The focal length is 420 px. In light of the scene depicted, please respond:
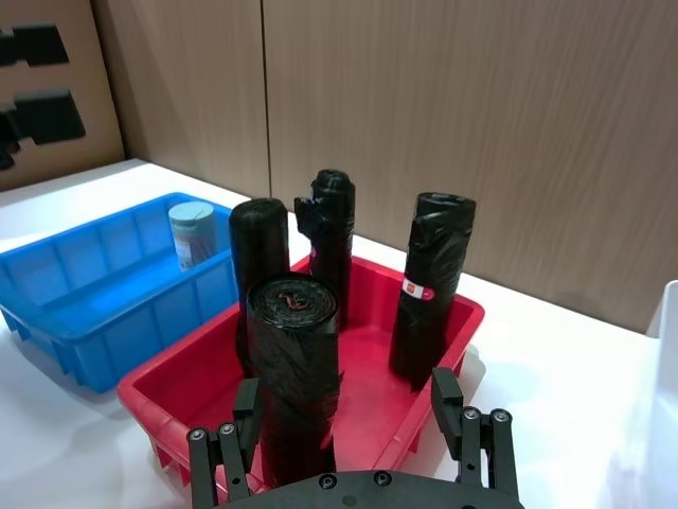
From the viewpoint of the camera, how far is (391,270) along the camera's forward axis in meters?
0.409

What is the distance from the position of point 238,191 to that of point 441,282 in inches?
19.62

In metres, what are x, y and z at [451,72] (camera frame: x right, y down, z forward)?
(0.125, -0.199, 0.453)

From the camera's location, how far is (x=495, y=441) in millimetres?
129

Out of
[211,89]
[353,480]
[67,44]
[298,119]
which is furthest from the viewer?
[67,44]

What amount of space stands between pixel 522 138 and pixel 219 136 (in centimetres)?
48.1

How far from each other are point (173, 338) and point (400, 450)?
0.249 meters

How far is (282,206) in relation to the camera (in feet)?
0.962

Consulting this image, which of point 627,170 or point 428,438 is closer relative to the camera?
point 428,438

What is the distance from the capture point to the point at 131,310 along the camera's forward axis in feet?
1.113

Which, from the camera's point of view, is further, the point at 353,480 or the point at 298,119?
the point at 298,119

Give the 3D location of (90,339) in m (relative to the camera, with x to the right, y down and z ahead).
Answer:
(-0.187, 0.064, 0.315)

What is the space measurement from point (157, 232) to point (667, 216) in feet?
1.848

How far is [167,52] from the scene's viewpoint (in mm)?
685

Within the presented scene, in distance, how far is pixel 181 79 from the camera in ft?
2.281

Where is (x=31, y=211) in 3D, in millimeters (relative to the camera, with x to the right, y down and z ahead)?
(-483, -69, 652)

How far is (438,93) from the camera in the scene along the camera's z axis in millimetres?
472

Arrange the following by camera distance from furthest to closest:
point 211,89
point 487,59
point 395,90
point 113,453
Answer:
point 211,89, point 395,90, point 487,59, point 113,453

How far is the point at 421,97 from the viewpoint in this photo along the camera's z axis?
484 millimetres

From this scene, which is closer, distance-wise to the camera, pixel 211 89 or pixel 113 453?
pixel 113 453

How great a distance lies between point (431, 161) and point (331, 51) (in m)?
0.190

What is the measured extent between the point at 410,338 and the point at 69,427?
27.9 cm

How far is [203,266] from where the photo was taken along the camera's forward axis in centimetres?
39.9
